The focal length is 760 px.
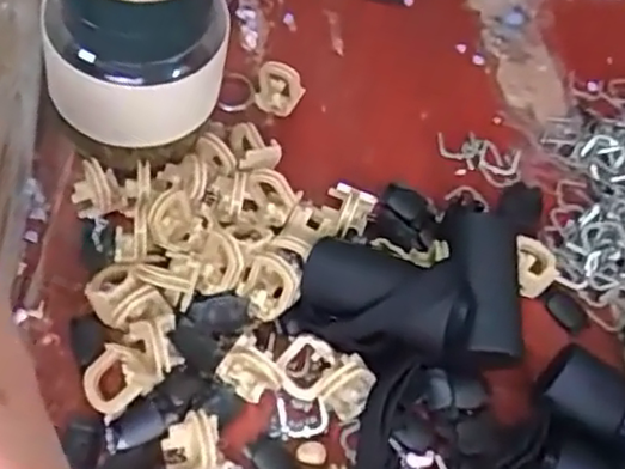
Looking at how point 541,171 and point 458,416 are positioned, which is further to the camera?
point 541,171

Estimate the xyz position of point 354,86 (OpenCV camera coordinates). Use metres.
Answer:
(0.022, -0.079, 0.402)

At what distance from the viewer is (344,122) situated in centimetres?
39.1

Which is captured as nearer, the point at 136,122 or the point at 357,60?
the point at 136,122

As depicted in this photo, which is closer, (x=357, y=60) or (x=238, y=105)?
(x=238, y=105)

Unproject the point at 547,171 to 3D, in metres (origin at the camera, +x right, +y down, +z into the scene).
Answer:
(0.118, -0.033, 0.394)

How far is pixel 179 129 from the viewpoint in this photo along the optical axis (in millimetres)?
313

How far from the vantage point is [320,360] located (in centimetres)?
31.8

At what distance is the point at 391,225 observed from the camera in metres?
0.36

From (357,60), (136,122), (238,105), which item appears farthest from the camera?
(357,60)

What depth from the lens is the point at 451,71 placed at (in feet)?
1.38

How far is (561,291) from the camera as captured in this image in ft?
1.17

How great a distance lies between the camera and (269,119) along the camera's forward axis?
38.0 cm

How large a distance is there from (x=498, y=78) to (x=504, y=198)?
0.277 feet

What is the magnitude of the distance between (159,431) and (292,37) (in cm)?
22.3

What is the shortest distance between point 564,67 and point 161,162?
239mm

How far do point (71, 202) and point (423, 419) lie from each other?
17.7 cm

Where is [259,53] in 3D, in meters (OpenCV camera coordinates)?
(-0.029, -0.098, 0.400)

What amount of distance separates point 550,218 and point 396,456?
0.14 m

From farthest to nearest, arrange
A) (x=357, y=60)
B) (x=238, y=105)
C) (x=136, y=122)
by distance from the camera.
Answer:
(x=357, y=60) → (x=238, y=105) → (x=136, y=122)

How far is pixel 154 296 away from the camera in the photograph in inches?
12.04

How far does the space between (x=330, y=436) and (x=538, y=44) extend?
0.26 metres

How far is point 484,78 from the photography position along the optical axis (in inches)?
16.60
